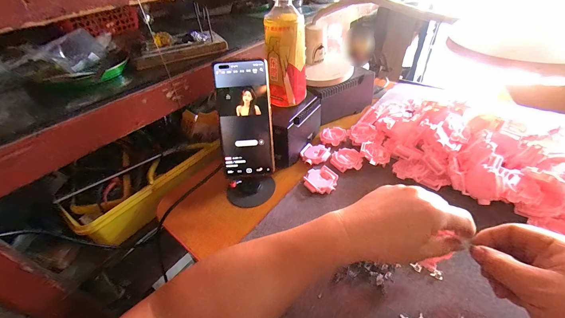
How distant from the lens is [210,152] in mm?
512

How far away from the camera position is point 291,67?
418 millimetres

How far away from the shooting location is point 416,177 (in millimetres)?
389

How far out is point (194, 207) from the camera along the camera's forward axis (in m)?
0.39

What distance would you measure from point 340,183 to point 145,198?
0.34 m

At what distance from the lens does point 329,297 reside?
0.921 feet

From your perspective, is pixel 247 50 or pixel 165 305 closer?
pixel 165 305

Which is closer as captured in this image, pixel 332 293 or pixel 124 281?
pixel 332 293

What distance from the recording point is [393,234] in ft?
0.76

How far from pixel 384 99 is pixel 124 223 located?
61.3 cm

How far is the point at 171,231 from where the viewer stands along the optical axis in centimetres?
37.0

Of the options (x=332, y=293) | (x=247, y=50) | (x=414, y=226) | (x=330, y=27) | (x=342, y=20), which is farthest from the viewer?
(x=342, y=20)

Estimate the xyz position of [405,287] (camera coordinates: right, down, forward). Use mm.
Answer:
(141, 148, 285)

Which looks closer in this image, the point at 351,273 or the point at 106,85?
the point at 351,273

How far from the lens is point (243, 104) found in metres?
0.35

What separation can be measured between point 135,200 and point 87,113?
0.17 m

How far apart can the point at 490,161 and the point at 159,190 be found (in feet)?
1.75

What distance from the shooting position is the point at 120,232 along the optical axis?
42.1 cm

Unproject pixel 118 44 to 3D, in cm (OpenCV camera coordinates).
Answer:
(-39.4, -27.4, 59.6)

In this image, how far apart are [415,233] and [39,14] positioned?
0.47 metres

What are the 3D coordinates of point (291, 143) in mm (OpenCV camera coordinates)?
(15, -27, 426)

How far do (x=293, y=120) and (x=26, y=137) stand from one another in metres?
0.35

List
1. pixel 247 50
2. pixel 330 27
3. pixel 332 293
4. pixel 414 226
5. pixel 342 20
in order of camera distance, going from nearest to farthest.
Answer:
pixel 414 226, pixel 332 293, pixel 247 50, pixel 330 27, pixel 342 20
